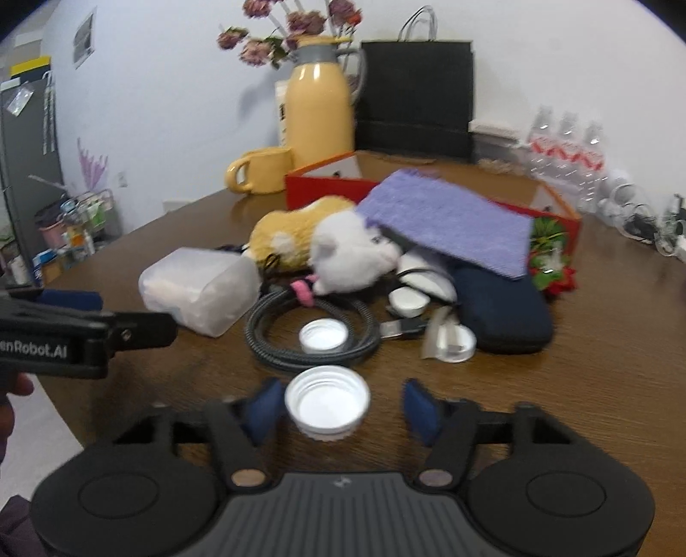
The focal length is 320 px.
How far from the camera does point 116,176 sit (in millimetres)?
1284

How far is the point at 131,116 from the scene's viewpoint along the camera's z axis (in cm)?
102.6

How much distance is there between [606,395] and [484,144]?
53.4 centimetres

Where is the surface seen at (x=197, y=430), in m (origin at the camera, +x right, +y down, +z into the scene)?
(-0.041, 0.035, 0.079)

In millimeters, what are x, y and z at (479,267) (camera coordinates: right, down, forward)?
(102, -31, 221)

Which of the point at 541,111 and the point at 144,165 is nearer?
the point at 541,111

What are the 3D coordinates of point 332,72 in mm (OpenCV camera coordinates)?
(-21, -447, 480)

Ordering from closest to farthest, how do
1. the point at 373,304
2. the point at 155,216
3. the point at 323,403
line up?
the point at 323,403 < the point at 373,304 < the point at 155,216

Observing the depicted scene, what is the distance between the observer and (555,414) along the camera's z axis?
154 millimetres

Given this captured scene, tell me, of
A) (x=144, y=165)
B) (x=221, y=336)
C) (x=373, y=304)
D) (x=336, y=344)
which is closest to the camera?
(x=336, y=344)

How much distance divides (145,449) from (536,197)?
21.33 inches

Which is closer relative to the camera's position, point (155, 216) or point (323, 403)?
point (323, 403)

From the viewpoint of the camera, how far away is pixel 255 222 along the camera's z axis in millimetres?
417

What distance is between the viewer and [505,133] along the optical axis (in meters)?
0.47

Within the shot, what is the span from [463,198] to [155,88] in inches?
52.99

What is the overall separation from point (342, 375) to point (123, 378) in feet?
0.51

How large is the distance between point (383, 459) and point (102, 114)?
1.99 metres

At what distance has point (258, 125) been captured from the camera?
2.767 feet

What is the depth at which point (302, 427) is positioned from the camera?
5.76 inches

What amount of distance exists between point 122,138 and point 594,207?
186.7 centimetres

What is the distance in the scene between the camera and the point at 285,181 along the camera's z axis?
34.3 centimetres

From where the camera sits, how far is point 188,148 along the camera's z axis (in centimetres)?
99.5

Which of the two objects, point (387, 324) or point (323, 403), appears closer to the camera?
point (323, 403)
